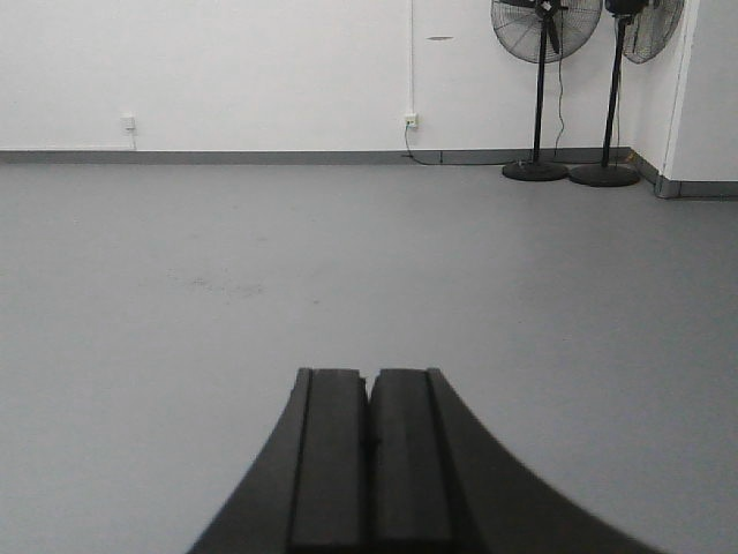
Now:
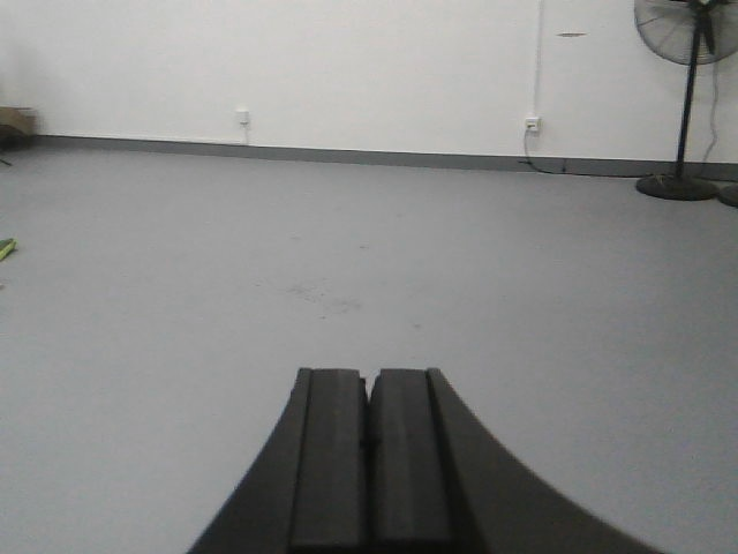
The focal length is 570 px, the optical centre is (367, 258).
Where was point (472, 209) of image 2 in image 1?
[362, 199]
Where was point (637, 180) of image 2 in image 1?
[502, 167]
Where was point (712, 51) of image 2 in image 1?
[556, 50]
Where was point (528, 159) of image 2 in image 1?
[410, 153]
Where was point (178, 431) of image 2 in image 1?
[94, 414]
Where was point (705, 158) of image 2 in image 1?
[556, 144]
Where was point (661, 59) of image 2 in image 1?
[516, 58]
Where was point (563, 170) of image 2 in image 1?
[440, 161]
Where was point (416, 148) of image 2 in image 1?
[307, 146]
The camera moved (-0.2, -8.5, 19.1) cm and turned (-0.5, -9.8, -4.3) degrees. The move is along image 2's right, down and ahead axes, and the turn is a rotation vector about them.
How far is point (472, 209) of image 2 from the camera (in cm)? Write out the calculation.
In image 1: (362, 199)
Lens distortion: small
With the camera's turn undone = (362, 199) rotated by (0.5, 9.8, 4.3) degrees = (465, 197)
Shift in y = 197 − 209 = -12 px
Pixels from centre = 197 − 258 = -61 px
Depth = (focal length × move down − pixels from centre × move ahead) / shift = (570 × (-8.5) − (-61) × 19.1) / (-12) = (-4845 − (-1165.1)) / (-12) = -3679.9 / (-12) = 306.7 cm
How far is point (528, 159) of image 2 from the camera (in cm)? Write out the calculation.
In image 1: (410, 153)
Lens distortion: small
With the camera's turn undone = (410, 153) rotated by (0.5, 9.8, 4.3) degrees = (519, 152)
Shift in x = 519 − 528 = -9 px, too small to triangulate
Estimated depth ≈ 364.4 cm
